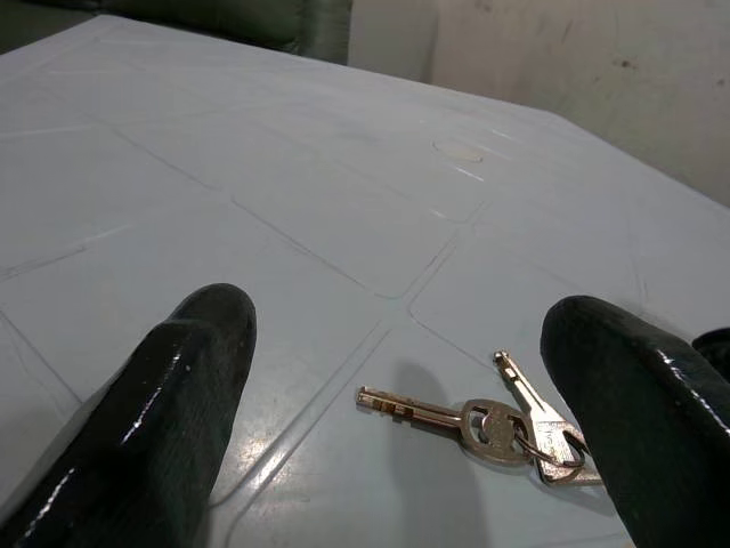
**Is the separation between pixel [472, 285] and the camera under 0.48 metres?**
yes

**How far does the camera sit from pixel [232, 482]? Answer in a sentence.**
The depth of pixel [232, 482] is 0.109 metres.

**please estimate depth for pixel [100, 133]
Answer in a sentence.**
Pixel [100, 133] has a depth from the camera of 0.269 metres.

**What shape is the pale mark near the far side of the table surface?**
A flattened oval

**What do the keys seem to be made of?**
They seem to be made of metal.

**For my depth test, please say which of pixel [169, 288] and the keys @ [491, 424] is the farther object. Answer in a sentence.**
Between pixel [169, 288] and the keys @ [491, 424], the more distant from the lens is pixel [169, 288].

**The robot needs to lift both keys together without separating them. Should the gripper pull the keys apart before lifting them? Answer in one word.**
No

